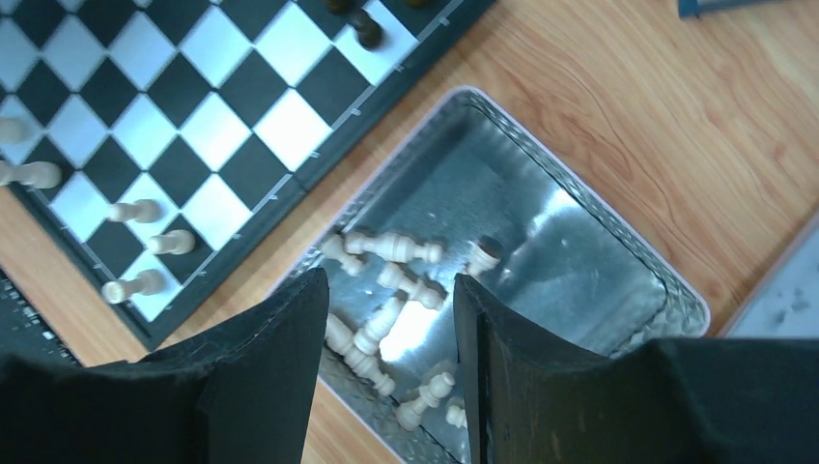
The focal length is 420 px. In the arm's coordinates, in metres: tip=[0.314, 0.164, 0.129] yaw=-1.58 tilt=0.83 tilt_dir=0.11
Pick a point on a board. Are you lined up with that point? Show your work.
Board: pixel (194, 103)
Where the gripper would land if lowered straight down: (418, 250)
Offset right in the image ~ -0.141 m
Offset up in the image ~ 0.092 m
Image right, in the arm's axes = (cos(yaw), sin(yaw)) = (cos(-1.58), sin(-1.58)) = (-0.009, -1.000)
Image up, in the arm's axes = (-sin(yaw), cos(yaw)) = (1.000, -0.009)
Move = offset right * image right + offset up * image up = -0.141 * (-0.009, -1.000) + 0.092 * (1.000, -0.009) = (0.093, 0.140) m
New position = tip + move = (0.314, 0.164) + (0.093, 0.140) = (0.407, 0.304) m
Length of the move = sqrt(0.093**2 + 0.140**2) = 0.168 m
Lined up (within 0.02 m)? 0.168 >= 0.02, so no
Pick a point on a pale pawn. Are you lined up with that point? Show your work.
Pale pawn: pixel (390, 246)
Where the gripper would land if lowered straight down: (418, 250)
Offset right in the image ~ -0.017 m
Offset up in the image ~ 0.003 m
Image right, in the arm's axes = (cos(yaw), sin(yaw)) = (cos(-1.58), sin(-1.58)) = (-0.009, -1.000)
Image up, in the arm's axes = (-sin(yaw), cos(yaw)) = (1.000, -0.009)
Move = offset right * image right + offset up * image up = -0.017 * (-0.009, -1.000) + 0.003 * (1.000, -0.009) = (0.003, 0.017) m
New position = tip + move = (0.314, 0.164) + (0.003, 0.017) = (0.317, 0.181) m
Length of the move = sqrt(0.003**2 + 0.017**2) = 0.017 m
Lined up (within 0.02 m)? 0.017 < 0.02, so yes
